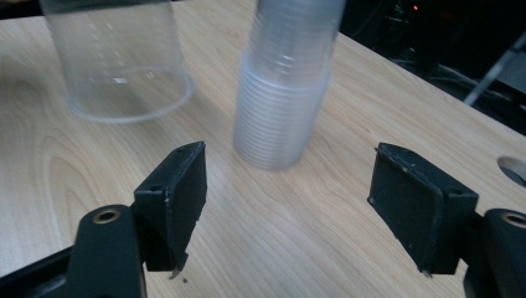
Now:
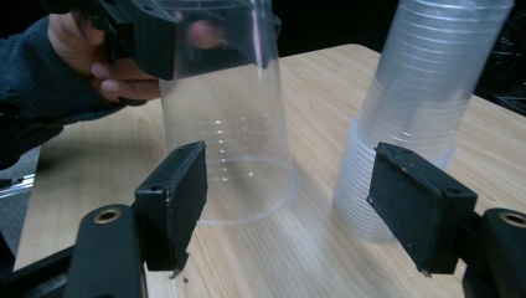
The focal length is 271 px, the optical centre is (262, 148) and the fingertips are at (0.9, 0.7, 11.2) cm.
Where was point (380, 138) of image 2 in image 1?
[267, 66]
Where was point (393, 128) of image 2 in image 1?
[277, 53]
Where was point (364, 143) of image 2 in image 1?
[255, 73]
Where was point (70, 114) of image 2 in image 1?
out of view
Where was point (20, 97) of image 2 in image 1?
out of view
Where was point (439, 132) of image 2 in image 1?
[317, 56]
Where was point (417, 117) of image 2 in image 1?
[297, 40]
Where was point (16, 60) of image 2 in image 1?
out of view
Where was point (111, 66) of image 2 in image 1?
out of view
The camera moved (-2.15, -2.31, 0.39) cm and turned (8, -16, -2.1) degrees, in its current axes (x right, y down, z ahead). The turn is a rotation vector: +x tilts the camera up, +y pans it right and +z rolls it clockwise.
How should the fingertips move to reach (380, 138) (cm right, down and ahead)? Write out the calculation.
Match in image 1: (267, 66)
Lens distortion: small
With the camera's turn undone = (267, 66) rotated by (-8, 16, 2.1) degrees = (346, 105)
Disparity in x = 346 - 380 = -34 px
Pixels from centre = 346 - 262 = 84 px
Depth = (focal length * move right - pixels from centre * move ahead) / disparity = (271 * (-2.15) - 84 * 0.39) / (-34) = (-582.65 - 32.76) / (-34) = -615.41 / (-34) = 18.1 cm
Right of the camera = (x - centre x) * depth / focal length = (380 - 262) * 18.1 / 271 = 7.9 cm
Down from the camera = (y - centre y) * depth / focal length = (138 - 148) * 18.1 / 271 = -0.7 cm
From the fingertips = (right, down, depth) - fingertips = (7.9, -0.7, 18.1) - (0.9, 0.7, 11.2) = (7.0, -1.4, 6.9) cm
Between the fingers? no
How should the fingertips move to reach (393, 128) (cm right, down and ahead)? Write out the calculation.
Match in image 1: (277, 53)
Lens distortion: small
With the camera's turn undone = (277, 53) rotated by (-8, 16, 2.1) degrees = (357, 92)
Disparity in x = 357 - 393 = -36 px
Pixels from centre = 357 - 262 = 95 px
Depth = (focal length * move right - pixels from centre * move ahead) / disparity = (271 * (-2.15) - 95 * 0.39) / (-36) = (-582.65 - 37.05) / (-36) = -619.7 / (-36) = 17.2 cm
Right of the camera = (x - centre x) * depth / focal length = (393 - 262) * 17.2 / 271 = 8.3 cm
Down from the camera = (y - centre y) * depth / focal length = (128 - 148) * 17.2 / 271 = -1.3 cm
From the fingertips = (right, down, depth) - fingertips = (8.3, -1.3, 17.2) - (0.9, 0.7, 11.2) = (7.4, -2.0, 6.0) cm
Between the fingers? no
